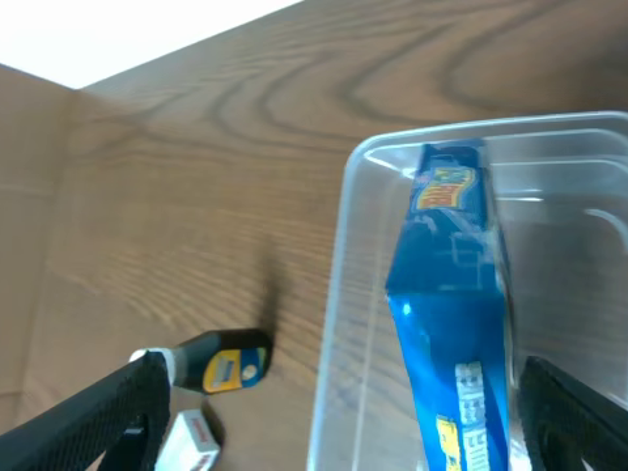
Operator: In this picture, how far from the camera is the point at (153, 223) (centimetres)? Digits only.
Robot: 56.2
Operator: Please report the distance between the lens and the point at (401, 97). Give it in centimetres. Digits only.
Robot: 31.7
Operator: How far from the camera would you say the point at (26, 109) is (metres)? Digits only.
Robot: 0.801
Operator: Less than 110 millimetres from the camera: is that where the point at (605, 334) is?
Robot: No
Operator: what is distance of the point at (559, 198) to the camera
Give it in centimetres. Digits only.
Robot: 23.2
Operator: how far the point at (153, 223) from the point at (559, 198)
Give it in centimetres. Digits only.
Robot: 47.7
